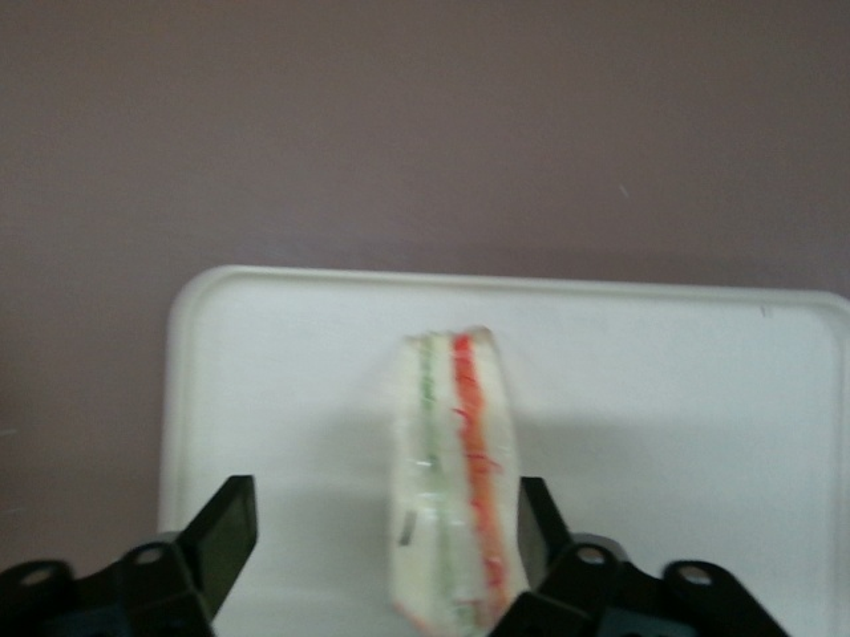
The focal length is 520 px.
### Find the gripper displacement, left-right and up-down in the camera view, that aligns it with the sandwich at (x=452, y=493). Give it in mm. No need to be exact.
25 mm to the right, 48 mm down

### Test item: indicate whether the cream tray at (x=294, y=400) is located left or right of the gripper.
Left

### From the camera, how far is the sandwich at (x=452, y=493) in mm? No need to be exact.
260 mm

### how far till the fingertips are even with the cream tray at (x=294, y=400)
Give it in mm. No need to be exact.
116 mm

